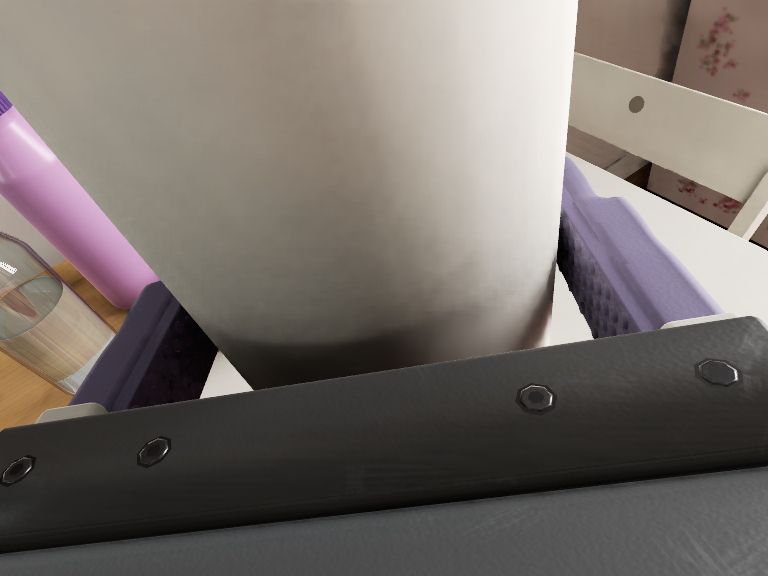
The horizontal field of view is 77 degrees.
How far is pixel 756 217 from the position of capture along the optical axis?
0.608 metres

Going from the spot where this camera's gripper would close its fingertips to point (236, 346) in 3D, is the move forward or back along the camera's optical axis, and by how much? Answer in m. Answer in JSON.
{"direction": "back", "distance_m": 0.064}

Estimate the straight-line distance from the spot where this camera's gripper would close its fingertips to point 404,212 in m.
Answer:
0.092

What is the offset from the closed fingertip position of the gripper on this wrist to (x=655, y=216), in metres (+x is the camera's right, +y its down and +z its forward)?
(0.315, -0.061, 0.411)

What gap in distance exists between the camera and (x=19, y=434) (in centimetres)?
7.4

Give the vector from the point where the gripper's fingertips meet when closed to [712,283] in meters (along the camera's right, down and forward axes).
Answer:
(0.332, 0.017, 0.339)

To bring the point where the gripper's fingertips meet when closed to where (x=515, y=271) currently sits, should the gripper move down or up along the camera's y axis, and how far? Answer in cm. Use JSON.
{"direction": "down", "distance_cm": 1.8}

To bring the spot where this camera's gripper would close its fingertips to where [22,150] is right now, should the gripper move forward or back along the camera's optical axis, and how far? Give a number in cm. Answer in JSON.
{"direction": "forward", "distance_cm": 32.8}

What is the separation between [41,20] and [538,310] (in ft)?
0.303

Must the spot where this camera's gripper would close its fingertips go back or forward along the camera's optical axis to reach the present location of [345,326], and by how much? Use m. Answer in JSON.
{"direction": "back", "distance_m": 0.078}

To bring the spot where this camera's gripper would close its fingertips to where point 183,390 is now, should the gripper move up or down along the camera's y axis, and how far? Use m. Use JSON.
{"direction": "down", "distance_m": 0.045}

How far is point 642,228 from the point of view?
0.335 ft

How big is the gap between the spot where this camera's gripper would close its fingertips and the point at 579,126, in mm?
758

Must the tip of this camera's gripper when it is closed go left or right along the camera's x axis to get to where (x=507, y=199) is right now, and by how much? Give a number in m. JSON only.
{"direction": "right", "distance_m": 0.019}

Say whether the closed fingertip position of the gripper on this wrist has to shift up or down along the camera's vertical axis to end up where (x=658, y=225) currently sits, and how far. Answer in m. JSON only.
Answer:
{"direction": "up", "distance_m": 0.050}

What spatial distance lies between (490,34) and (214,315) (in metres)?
0.057

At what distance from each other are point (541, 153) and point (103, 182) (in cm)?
6.0

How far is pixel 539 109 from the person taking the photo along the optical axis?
0.218 ft

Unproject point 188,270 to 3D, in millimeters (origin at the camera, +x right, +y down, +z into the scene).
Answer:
(-28, -2, 69)

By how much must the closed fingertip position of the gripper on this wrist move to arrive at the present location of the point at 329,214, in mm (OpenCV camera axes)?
(-5, 13, -94)
